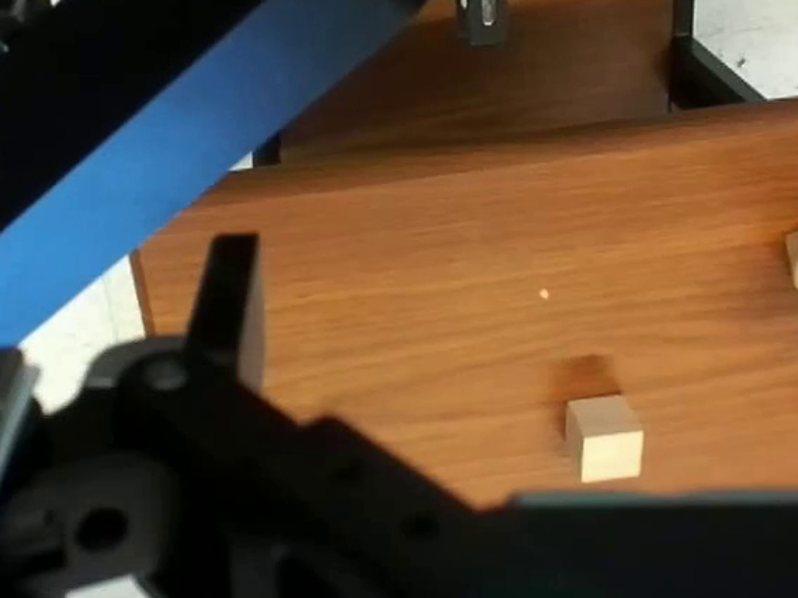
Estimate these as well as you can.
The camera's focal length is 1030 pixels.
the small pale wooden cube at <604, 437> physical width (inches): 1.5
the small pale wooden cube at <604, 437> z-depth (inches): 20.4
